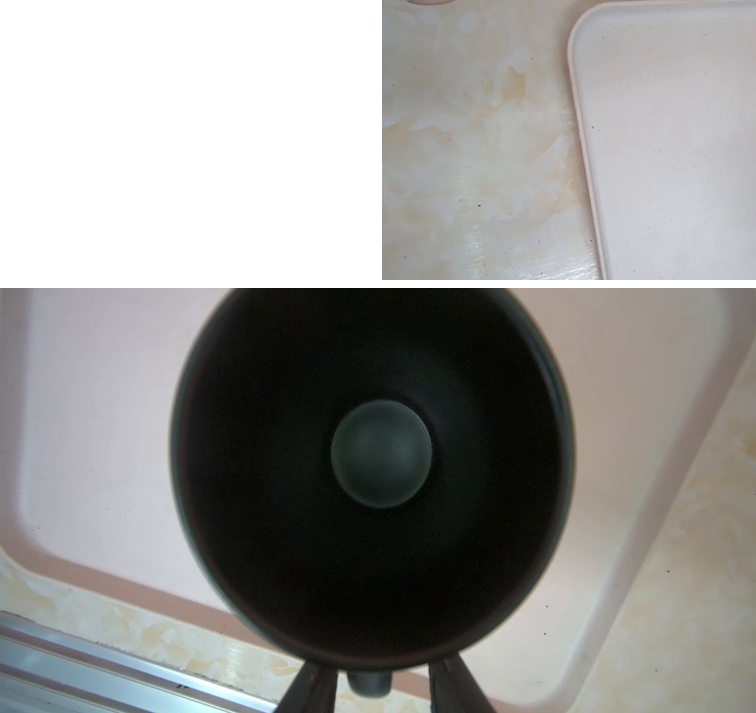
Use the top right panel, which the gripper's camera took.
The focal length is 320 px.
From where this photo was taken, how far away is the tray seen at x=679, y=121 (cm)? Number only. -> 24.5
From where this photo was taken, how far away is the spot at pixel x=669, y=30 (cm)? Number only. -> 23.9
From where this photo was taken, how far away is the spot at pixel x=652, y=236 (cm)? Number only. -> 24.9
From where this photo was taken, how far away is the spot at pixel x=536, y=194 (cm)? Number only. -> 24.2
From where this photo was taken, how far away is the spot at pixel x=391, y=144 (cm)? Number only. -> 23.5
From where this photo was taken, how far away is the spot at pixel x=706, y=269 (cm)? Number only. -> 25.4
